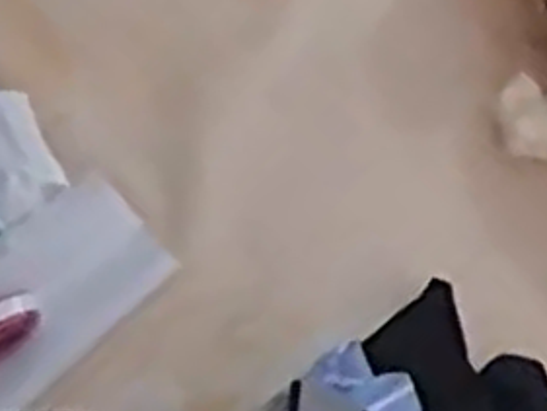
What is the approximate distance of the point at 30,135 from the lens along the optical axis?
3.687ft

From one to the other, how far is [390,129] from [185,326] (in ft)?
0.905

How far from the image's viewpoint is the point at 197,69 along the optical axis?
1.288 metres

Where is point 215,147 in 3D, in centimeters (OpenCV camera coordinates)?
(-5.5, -5.5, 125.3)

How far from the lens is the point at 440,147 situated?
118.2cm

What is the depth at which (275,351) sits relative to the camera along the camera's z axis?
1.059 metres

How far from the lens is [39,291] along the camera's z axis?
3.531 feet

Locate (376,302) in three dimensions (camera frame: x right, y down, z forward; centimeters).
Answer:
(8.3, 7.8, 107.4)

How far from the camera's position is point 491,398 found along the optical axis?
1.049 meters

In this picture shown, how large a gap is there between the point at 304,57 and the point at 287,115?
0.063m

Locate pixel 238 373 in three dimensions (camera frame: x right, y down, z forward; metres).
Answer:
(-0.028, 0.133, 1.062)

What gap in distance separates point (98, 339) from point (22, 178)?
150 millimetres

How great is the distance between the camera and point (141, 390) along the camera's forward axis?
107.1 centimetres

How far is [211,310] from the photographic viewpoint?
106.9 centimetres

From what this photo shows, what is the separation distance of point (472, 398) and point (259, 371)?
0.167 m

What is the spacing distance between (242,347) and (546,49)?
389mm

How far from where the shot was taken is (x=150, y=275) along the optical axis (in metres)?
1.098

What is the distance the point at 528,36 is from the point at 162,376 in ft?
1.464
